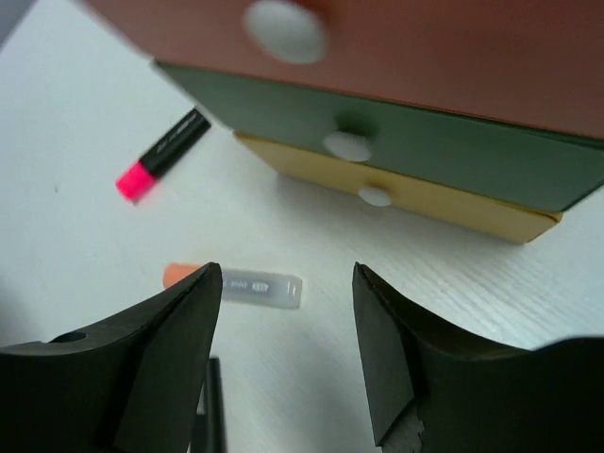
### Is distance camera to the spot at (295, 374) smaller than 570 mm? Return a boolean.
True

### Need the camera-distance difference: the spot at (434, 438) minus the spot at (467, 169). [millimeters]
-89

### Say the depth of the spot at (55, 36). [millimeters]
451

